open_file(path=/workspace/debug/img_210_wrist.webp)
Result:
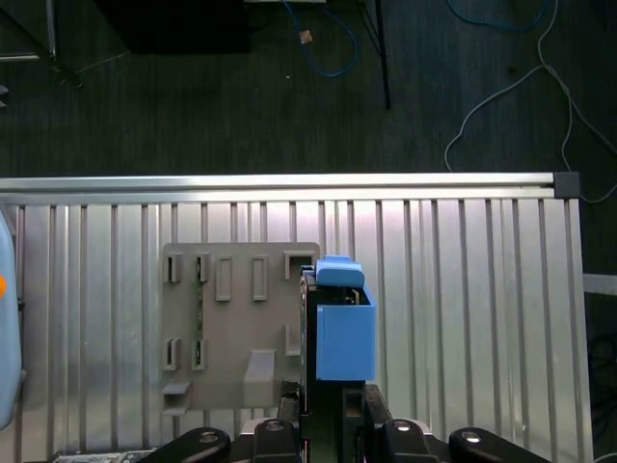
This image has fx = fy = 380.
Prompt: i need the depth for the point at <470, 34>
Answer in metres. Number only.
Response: 1.41

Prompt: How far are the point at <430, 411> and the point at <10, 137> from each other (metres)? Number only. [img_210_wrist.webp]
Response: 1.53

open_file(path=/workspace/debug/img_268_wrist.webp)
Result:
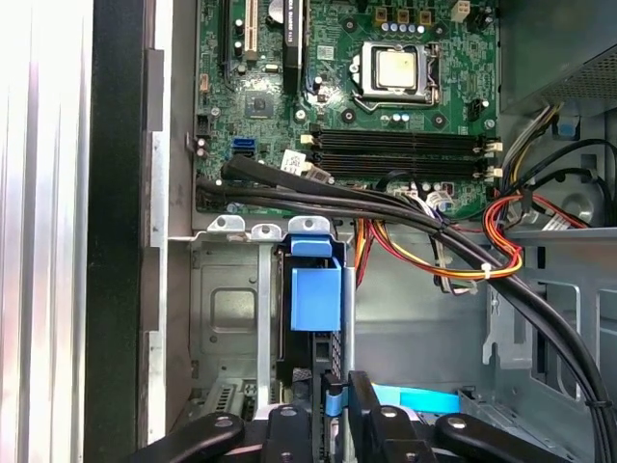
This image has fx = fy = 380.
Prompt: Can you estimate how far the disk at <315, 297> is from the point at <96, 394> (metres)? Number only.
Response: 0.09

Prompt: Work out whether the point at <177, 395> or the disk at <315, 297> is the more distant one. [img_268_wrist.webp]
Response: point at <177, 395>

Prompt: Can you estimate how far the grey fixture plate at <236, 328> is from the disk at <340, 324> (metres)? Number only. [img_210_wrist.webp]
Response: 0.40

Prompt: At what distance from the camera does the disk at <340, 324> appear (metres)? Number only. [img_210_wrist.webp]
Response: 0.12

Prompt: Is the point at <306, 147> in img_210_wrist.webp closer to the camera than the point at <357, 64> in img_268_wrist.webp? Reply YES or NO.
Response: NO

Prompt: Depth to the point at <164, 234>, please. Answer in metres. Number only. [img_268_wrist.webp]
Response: 0.15

